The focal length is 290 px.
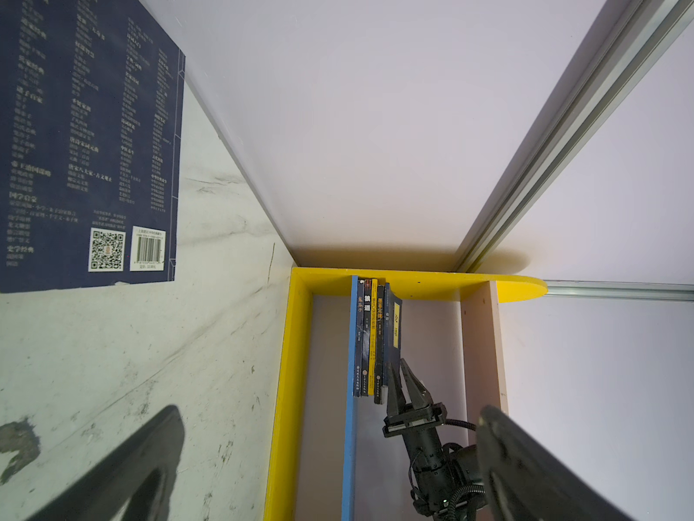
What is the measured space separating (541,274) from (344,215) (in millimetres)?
514

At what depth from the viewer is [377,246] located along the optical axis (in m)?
0.65

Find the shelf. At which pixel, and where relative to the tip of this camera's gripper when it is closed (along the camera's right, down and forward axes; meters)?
[299, 361], offset (-0.107, 0.165, 0.577)

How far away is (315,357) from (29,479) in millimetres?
648

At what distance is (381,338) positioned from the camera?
577mm

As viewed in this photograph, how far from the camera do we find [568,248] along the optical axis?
595 millimetres

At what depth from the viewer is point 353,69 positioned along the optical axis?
0.29 metres

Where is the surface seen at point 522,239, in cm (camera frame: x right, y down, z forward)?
(33.0, -3.7, 56.9)

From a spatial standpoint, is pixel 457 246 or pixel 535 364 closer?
pixel 457 246

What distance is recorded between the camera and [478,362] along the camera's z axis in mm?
630

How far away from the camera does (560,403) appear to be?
70.8cm

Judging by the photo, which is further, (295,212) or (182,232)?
(295,212)

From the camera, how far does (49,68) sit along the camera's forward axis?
0.15 metres

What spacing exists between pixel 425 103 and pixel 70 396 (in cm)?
37.6

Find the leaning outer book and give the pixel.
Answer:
[395, 324]

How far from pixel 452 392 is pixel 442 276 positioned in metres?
0.29

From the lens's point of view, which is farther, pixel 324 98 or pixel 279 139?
pixel 279 139

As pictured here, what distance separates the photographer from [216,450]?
0.34 m

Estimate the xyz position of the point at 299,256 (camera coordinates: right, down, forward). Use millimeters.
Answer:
(-123, -10, 732)
